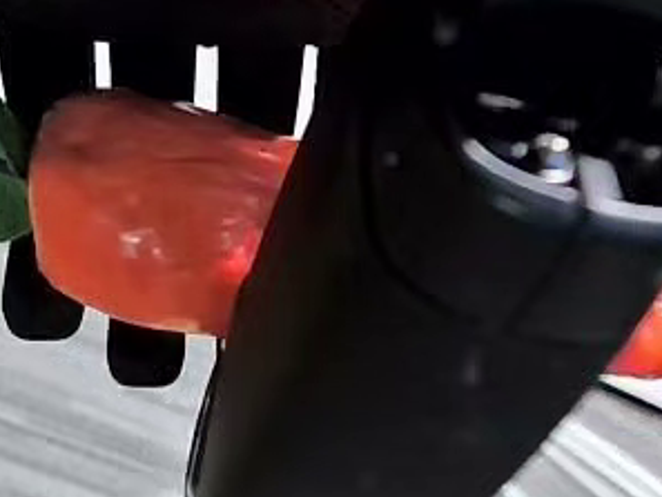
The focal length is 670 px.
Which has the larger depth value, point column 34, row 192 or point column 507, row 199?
point column 34, row 192
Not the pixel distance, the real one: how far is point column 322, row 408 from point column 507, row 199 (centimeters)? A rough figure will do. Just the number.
3
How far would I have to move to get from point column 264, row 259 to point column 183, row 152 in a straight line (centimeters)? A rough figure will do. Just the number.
4
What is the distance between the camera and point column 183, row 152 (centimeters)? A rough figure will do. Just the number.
11
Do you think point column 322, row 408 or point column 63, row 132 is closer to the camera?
point column 322, row 408
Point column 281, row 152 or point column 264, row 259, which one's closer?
point column 264, row 259
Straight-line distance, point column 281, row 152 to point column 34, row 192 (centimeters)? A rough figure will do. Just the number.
4
